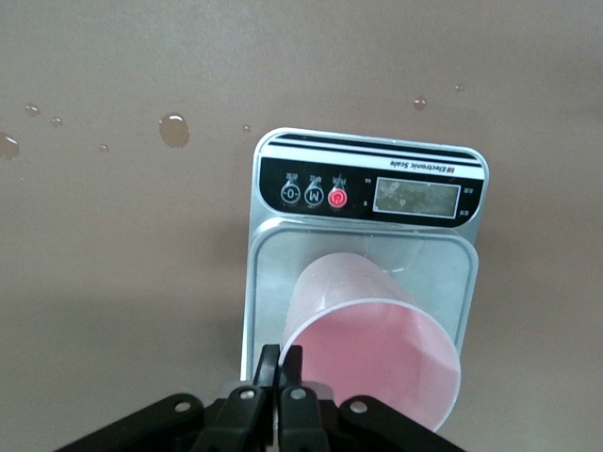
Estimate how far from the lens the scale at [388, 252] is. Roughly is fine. Its depth is about 0.23 m.
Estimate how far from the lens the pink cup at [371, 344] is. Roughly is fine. Its depth is about 0.22 m.
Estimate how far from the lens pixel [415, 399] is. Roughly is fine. Its depth is about 0.17 m.
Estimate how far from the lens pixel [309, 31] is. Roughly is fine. Its depth is about 0.22 m.
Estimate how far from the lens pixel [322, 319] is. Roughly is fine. Its depth is about 0.25 m.
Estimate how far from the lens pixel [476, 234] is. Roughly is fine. Its depth is about 0.24 m.
